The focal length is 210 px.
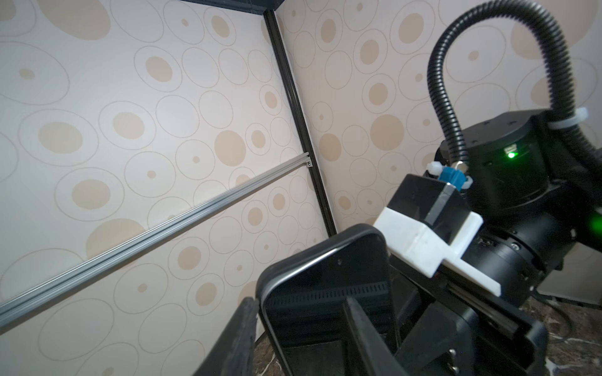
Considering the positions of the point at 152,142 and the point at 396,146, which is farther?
the point at 396,146

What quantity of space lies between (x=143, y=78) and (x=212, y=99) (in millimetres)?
167

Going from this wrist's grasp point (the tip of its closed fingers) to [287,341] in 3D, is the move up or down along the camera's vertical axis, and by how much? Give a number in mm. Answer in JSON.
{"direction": "down", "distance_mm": 19}

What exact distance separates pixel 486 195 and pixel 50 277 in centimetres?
67.0

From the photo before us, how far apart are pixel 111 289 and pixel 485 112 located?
0.93m

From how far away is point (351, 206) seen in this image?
854mm

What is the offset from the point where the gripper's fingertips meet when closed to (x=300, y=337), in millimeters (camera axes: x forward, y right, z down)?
(11, 2, 19)

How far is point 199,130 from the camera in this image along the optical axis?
60.0 cm

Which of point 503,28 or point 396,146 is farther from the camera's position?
point 396,146

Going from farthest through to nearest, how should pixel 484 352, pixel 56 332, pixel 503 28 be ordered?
pixel 503 28 → pixel 56 332 → pixel 484 352

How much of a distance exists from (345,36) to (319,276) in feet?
2.42

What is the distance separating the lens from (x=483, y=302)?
0.14 m

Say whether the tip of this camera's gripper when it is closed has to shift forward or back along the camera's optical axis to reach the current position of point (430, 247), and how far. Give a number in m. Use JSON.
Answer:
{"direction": "forward", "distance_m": 0.018}

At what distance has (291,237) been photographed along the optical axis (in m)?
0.82

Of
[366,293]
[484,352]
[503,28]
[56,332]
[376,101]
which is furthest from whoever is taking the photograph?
[376,101]

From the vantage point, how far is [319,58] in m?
0.73

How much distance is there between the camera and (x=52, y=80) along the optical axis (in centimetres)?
40.9

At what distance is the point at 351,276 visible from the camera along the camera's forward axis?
0.366 feet

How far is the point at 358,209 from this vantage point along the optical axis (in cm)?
83.6

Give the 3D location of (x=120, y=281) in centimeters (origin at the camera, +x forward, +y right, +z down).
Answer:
(46.5, -39.3, 19.4)

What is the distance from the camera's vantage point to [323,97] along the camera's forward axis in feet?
2.52

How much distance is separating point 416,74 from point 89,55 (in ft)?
2.52

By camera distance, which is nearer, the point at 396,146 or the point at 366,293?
the point at 366,293

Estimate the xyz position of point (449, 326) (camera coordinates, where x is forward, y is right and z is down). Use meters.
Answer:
(0.133, 0.096, 0.082)

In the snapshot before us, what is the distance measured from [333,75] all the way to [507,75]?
17.40 inches

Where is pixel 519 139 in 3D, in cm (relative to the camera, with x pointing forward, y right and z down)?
(14.5, 15.2, -3.1)

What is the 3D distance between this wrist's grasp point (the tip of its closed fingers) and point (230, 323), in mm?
30
